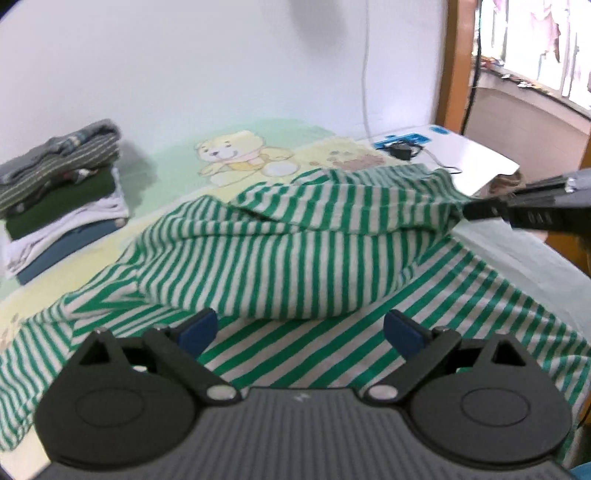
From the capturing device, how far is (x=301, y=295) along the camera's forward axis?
226 mm

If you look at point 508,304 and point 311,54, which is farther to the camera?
point 311,54

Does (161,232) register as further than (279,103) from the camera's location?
No

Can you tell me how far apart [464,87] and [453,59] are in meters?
0.20

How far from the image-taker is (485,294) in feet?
0.80

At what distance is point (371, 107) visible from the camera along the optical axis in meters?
0.87

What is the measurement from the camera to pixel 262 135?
0.57 metres

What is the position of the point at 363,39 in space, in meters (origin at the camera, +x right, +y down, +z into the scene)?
(0.183, -0.669, 0.682)

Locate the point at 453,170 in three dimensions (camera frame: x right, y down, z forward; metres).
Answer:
(0.459, -0.245, 0.749)

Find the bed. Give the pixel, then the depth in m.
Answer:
[523, 251], 0.291 m

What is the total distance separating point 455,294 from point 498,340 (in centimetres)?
19.5

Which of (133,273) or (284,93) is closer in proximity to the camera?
(133,273)

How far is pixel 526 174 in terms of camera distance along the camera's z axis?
1.65m

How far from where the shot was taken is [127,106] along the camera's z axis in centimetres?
42.3

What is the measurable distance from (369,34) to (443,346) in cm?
96.2

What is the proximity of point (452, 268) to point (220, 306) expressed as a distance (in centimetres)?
24.0

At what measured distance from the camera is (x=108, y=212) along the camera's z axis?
32.1 centimetres

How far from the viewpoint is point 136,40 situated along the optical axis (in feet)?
1.14
